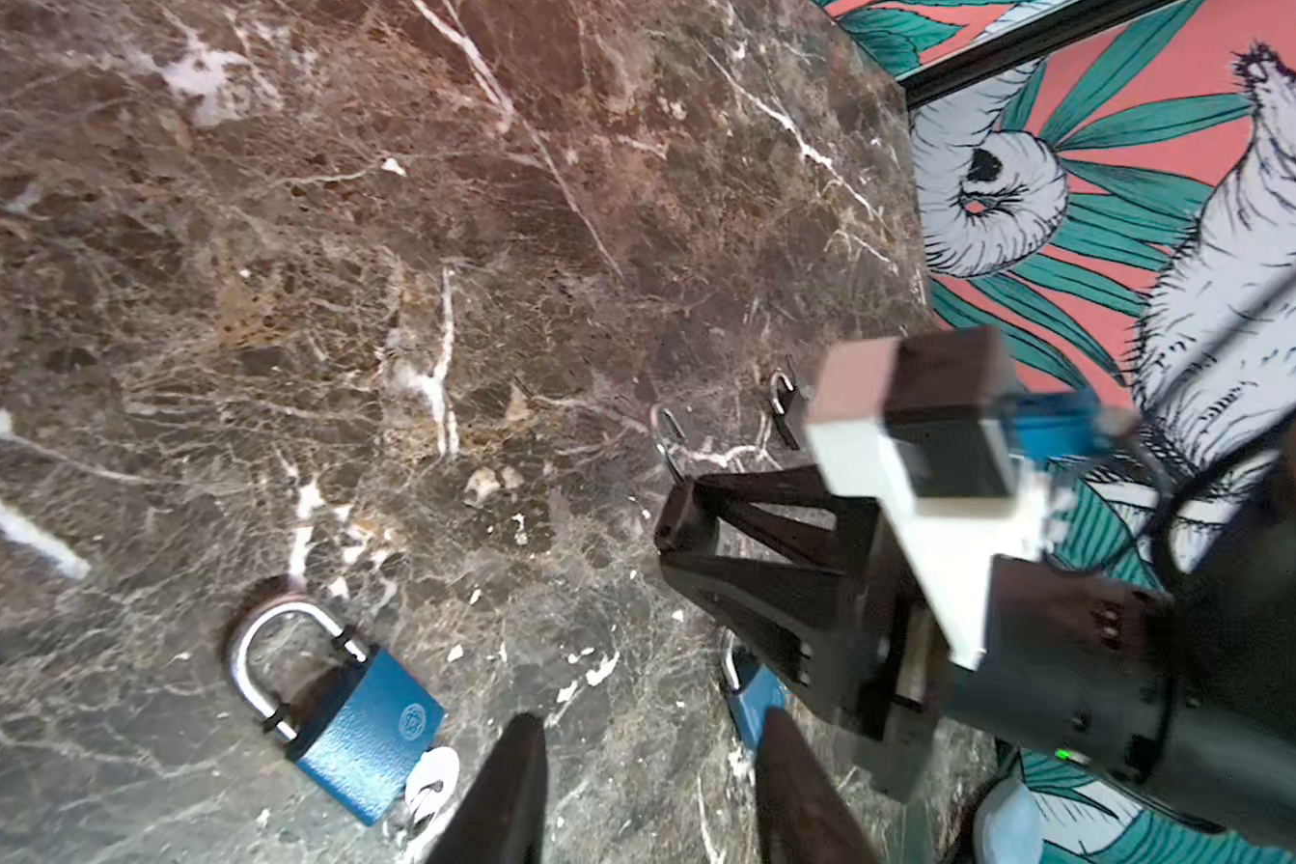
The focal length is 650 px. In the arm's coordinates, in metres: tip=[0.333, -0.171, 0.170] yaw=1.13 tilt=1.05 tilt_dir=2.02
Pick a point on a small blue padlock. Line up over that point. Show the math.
Small blue padlock: at (362, 740)
Going straight down, the gripper lands at: (252, 660)
Offset right in the image ~ 0.032 m
Offset up in the image ~ -0.025 m
Image right, in the arm's axes = (cos(yaw), sin(yaw)) = (cos(1.13), sin(1.13)) = (0.427, 0.904)
Image up, in the arm's axes = (-sin(yaw), cos(yaw)) = (-0.904, 0.427)
Move = offset right * image right + offset up * image up = 0.032 * (0.427, 0.904) + (-0.025) * (-0.904, 0.427) = (0.036, 0.018) m
Target = tip + move = (0.333, -0.171) + (0.036, 0.018) = (0.369, -0.153) m
Length of the move = sqrt(0.036**2 + 0.018**2) = 0.040 m
Lined up before moving (within 0.02 m)? 0.040 >= 0.02, so no
